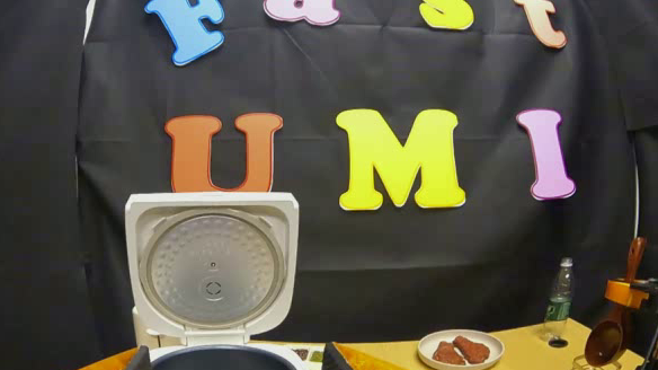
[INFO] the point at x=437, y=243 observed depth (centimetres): 92
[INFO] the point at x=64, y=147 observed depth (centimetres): 75
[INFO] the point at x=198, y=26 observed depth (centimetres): 91
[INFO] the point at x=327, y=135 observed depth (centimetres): 93
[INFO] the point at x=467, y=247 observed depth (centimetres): 91
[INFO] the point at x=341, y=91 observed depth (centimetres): 95
